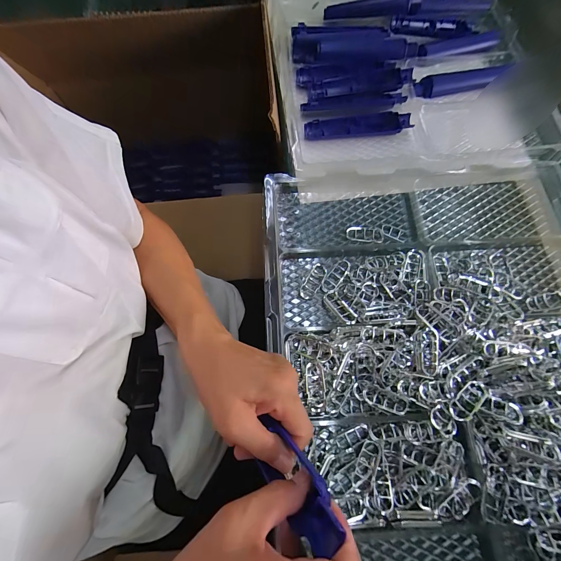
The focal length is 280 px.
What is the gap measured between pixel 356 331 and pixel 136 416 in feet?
0.841

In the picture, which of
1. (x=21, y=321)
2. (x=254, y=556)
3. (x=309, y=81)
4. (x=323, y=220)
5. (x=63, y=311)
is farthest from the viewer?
(x=309, y=81)

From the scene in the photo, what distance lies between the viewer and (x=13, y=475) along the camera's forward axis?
0.199 meters

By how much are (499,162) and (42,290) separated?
0.584 m

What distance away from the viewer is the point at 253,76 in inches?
27.16

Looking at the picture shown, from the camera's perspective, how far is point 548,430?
29.4 cm

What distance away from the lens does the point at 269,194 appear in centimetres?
38.7

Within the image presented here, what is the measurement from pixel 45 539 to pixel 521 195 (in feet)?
2.156

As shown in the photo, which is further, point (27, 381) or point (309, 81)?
point (309, 81)

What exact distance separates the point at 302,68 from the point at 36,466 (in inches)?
24.19

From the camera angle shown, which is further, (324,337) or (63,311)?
(324,337)

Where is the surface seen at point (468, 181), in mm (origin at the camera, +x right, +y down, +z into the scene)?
(290, -153, 432)

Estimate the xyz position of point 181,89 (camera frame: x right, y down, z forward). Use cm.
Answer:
(-26.8, -51.9, 76.3)

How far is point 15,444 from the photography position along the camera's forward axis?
0.204 metres

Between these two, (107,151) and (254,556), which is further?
(107,151)

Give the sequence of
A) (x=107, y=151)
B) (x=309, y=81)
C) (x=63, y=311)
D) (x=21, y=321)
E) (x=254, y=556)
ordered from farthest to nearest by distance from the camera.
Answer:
(x=309, y=81), (x=107, y=151), (x=63, y=311), (x=21, y=321), (x=254, y=556)

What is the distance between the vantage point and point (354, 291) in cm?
37.3

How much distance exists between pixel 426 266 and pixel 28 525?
0.452m

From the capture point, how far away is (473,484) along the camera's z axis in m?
0.289

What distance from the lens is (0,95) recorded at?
189mm

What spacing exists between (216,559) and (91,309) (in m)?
0.210

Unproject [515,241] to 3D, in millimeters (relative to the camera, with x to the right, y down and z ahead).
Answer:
(339, -57, 404)

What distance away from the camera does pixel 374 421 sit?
0.318m
